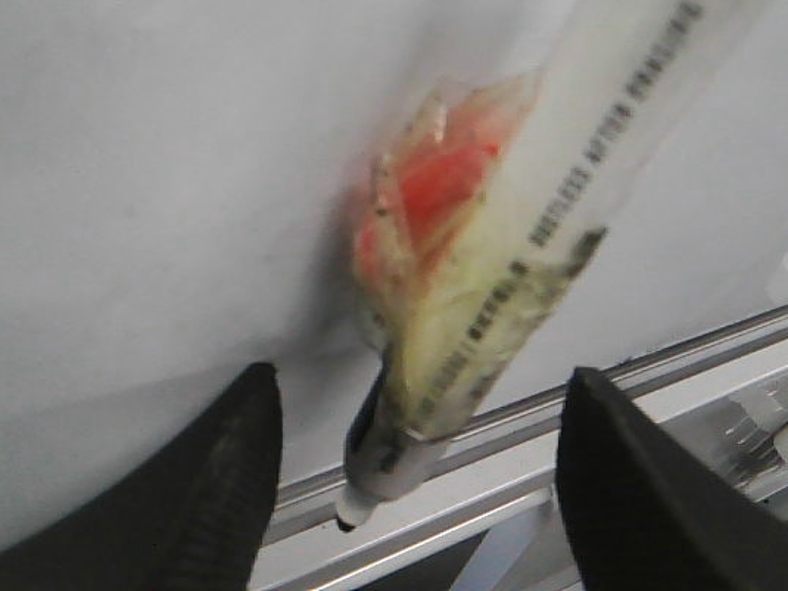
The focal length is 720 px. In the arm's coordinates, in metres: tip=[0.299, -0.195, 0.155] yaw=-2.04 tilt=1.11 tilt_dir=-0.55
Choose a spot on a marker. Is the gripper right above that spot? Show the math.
Marker: at (598, 133)
Where the gripper would land: (421, 414)
Gap right in the image ≈ 0.004 m
Gap up in the image ≈ -0.003 m
Image right, in the arm's axes = (cos(yaw), sin(yaw)) = (cos(-2.04), sin(-2.04)) = (-0.452, -0.892)
Image up, in the arm's axes = (-sin(yaw), cos(yaw)) = (0.892, -0.452)
Move = gap right × image right + gap up × image up = 0.004 × (-0.452, -0.892) + (-0.003) × (0.892, -0.452) = (-0.004, -0.002) m
Target = tip + move = (0.299, -0.195) + (-0.004, -0.002) = (0.295, -0.197) m
Length of the move = √((-0.004)² + (-0.002)²) = 0.004 m
Lined up (within 0.02 m)? 0.004 < 0.02, so yes
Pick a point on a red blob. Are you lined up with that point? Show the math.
Red blob: at (438, 187)
Where the gripper would land: (421, 414)
Gap right in the image ≈ -0.007 m, ignoring height (the point only appears right of the landing spot because of the viewpoint)
Gap up in the image ≈ 0.008 m
Image right, in the arm's axes = (cos(yaw), sin(yaw)) = (cos(-2.04), sin(-2.04)) = (-0.452, -0.892)
Image up, in the arm's axes = (-sin(yaw), cos(yaw)) = (0.892, -0.452)
Move = gap right × image right + gap up × image up = -0.007 × (-0.452, -0.892) + 0.008 × (0.892, -0.452) = (0.010, 0.003) m
Target = tip + move = (0.299, -0.195) + (0.010, 0.003) = (0.309, -0.192) m
Length of the move = √(0.010² + 0.003²) = 0.010 m
Lined up (within 0.02 m)? 0.010 < 0.02, so yes
